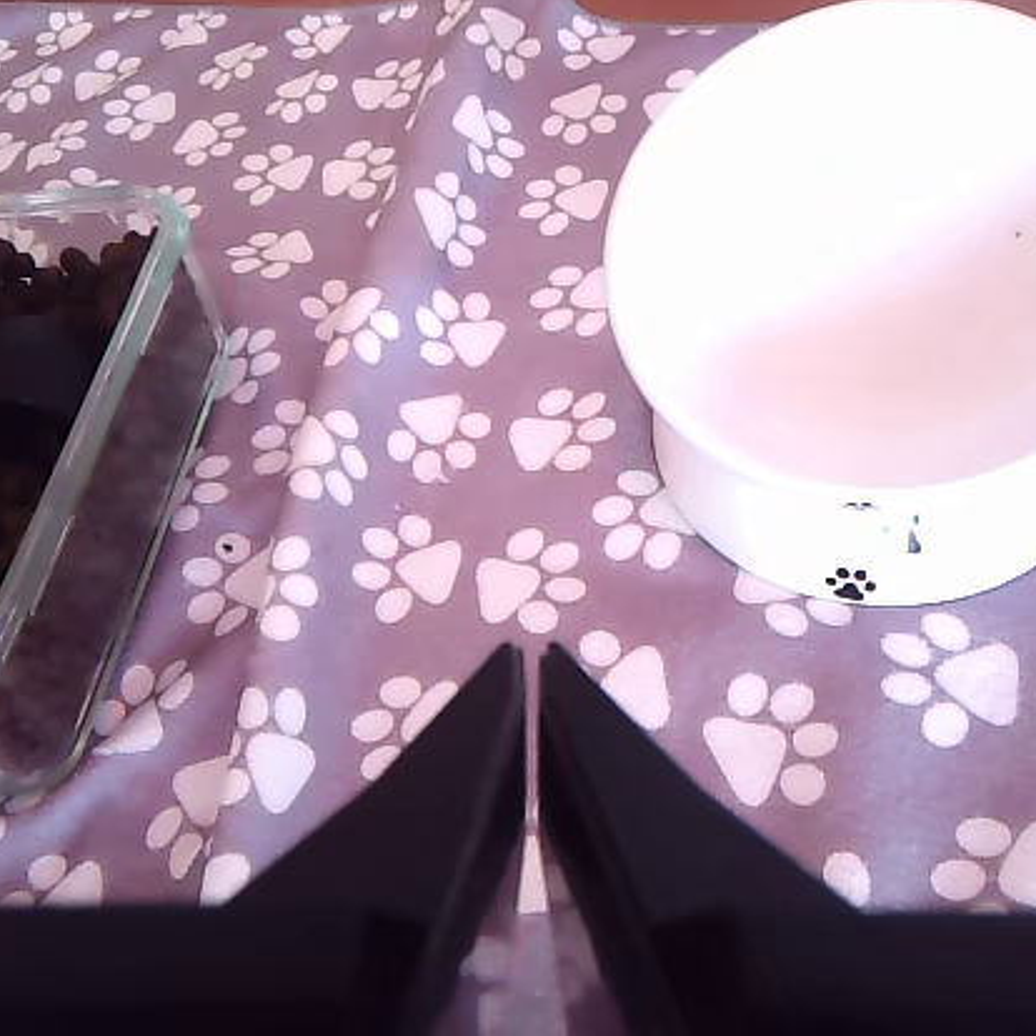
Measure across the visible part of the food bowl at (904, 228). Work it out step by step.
Actual span ≈ 14.9 cm
Edges: (746, 566), (1021, 15)
Span in pixels = √((1021 − 746)² + (566 − 15)²) = 616 px
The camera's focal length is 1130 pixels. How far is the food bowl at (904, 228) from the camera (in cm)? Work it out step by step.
Depth = focal length × actual span ÷ span in pixels = 1130 × 14.9 ÷ 616 = 27.3 cm
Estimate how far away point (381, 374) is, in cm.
35.5
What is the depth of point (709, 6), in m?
0.457
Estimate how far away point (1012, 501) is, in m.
0.267
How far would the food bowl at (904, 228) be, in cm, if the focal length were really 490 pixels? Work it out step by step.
Depth = focal length × actual span ÷ span in pixels = 490 × 14.9 ÷ 616 = 11.9 cm
